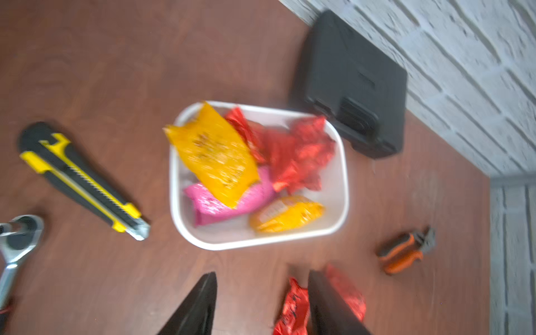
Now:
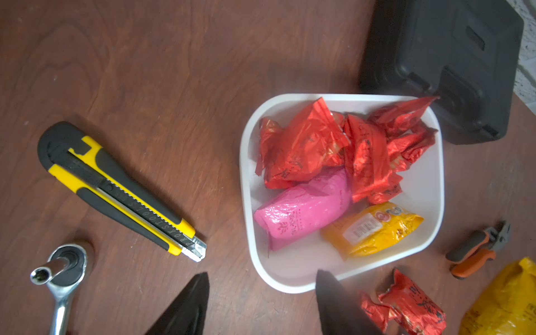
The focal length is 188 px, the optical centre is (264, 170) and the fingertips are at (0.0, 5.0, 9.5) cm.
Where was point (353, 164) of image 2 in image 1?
[271, 161]
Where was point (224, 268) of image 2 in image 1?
[166, 250]
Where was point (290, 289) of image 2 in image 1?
[210, 246]
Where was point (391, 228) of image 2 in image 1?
[295, 211]
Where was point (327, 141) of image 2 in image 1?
[244, 138]
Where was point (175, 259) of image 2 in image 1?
[121, 238]
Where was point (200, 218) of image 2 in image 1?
[147, 204]
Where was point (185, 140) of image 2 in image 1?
[140, 143]
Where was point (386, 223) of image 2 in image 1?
[291, 207]
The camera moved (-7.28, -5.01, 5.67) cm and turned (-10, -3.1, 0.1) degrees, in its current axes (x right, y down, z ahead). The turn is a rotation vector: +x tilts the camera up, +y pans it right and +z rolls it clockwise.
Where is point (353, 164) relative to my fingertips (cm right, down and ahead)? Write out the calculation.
Same point in image 1: (271, 161)
Lens distortion: small
With the camera's turn undone = (271, 161) rotated by (10, 3.1, -0.1) degrees = (281, 127)
Parallax in x = 281 - 353 = -72 px
Pixels from centre = 281 - 264 = 17 px
Depth = (focal length × move right - pixels from centre × move ahead) / parallax = (188 × (-7.28) - 17 × 5.67) / (-72) = (-1368.64 - 96.39) / (-72) = -1465.03 / (-72) = 20.3 cm
Right of the camera = (x - centre x) × depth / focal length = (353 - 264) × 20.3 / 188 = 9.6 cm
Down from the camera = (y - centre y) × depth / focal length = (164 - 170) × 20.3 / 188 = -0.6 cm
From the fingertips = (right, down, depth) - fingertips = (9.6, -0.6, 20.3) - (0.0, 5.0, 9.5) = (9.6, -5.6, 10.8) cm
If I closed now, would that point be between the fingertips? no
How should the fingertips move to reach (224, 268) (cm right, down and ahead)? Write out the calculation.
Same point in image 1: (166, 250)
Lens distortion: small
With the camera's turn undone = (166, 250) rotated by (10, 3.1, -0.1) degrees = (184, 212)
Parallax in y = 212 - 268 = -56 px
Pixels from centre = 212 - 170 = 42 px
Depth = (focal length × move down - pixels from centre × move ahead) / parallax = (188 × (-5.01) - 42 × 5.67) / (-56) = (-941.88 - 238.14) / (-56) = -1180.02 / (-56) = 21.1 cm
Right of the camera ≈ -4.5 cm
Down from the camera ≈ 10.3 cm
From the fingertips = (right, down, depth) - fingertips = (-4.5, 10.3, 21.1) - (0.0, 5.0, 9.5) = (-4.5, 5.3, 11.6) cm
If I closed now, would that point be between the fingertips? no
